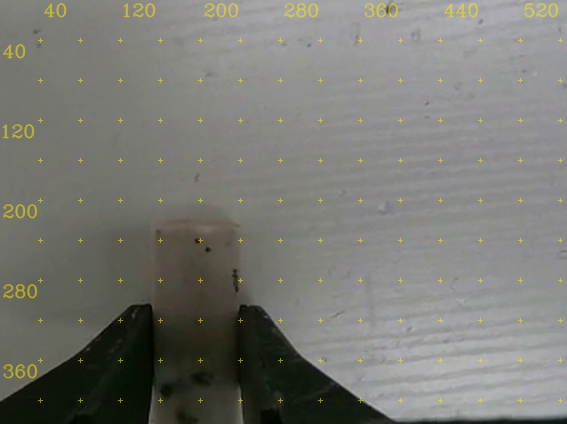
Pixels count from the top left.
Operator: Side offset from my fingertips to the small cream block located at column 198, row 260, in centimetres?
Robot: right by 0.2 centimetres
